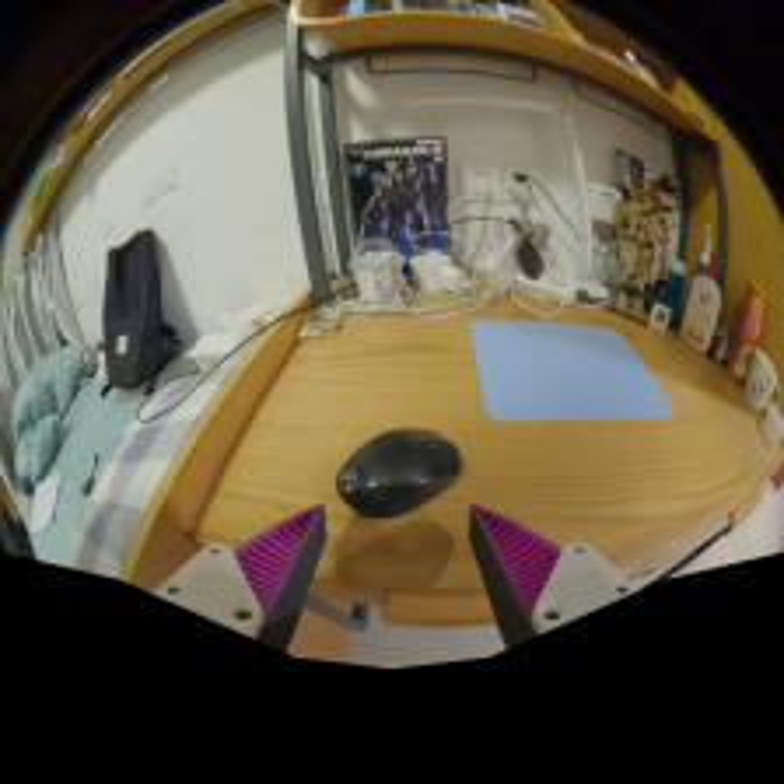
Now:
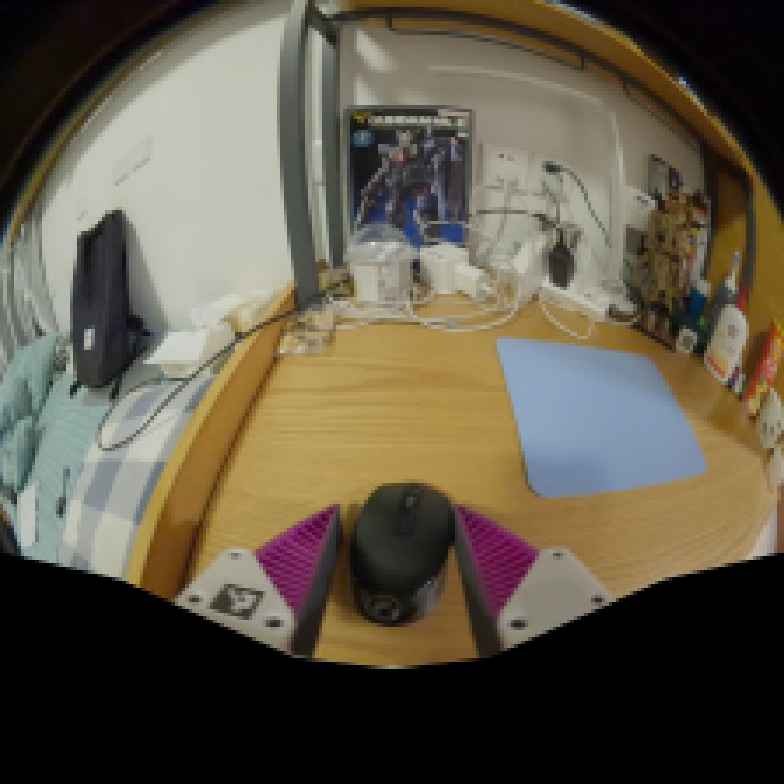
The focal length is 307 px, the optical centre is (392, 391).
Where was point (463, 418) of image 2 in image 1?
[436, 371]
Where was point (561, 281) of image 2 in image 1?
[532, 274]
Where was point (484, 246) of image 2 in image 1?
[470, 253]
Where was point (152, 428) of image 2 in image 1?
[193, 398]
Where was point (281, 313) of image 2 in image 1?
[300, 309]
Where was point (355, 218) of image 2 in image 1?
[357, 236]
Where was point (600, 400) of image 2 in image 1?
[556, 358]
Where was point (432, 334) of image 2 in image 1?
[419, 320]
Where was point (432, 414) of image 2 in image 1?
[412, 369]
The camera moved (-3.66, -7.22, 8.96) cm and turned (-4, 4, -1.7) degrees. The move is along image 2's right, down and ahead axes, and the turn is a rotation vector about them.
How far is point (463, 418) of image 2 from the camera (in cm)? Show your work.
Same point in image 1: (436, 371)
Lens distortion: small
With the camera's turn undone = (436, 371) rotated by (4, -4, 1.7) degrees = (415, 351)
Parallax in y = 351 - 418 = -67 px
Pixels from centre = 351 - 391 = -40 px
Depth = (focal length * move down - pixels from centre * move ahead) / parallax = (307 * (-7.22) - (-40) * 8.96) / (-67) = (-2216.54 - (-358.4)) / (-67) = -1858.14 / (-67) = 27.7 cm
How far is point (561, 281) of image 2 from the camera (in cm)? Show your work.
Same point in image 1: (532, 274)
Lens distortion: too large to triangulate
Depth: about 40.8 cm
